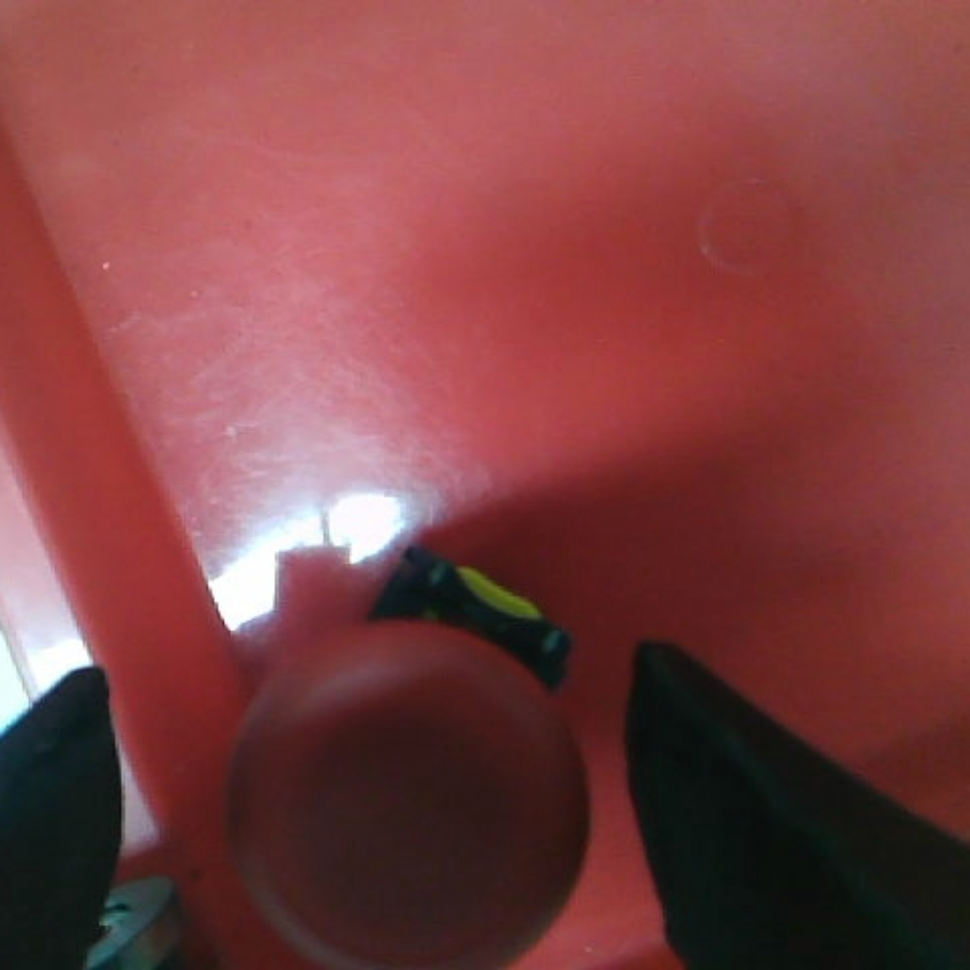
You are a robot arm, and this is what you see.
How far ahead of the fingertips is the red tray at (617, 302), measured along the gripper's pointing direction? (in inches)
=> Approximately 3.0 inches.
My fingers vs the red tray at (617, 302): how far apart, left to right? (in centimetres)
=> Roughly 4.2 centimetres to the right for the red tray at (617, 302).
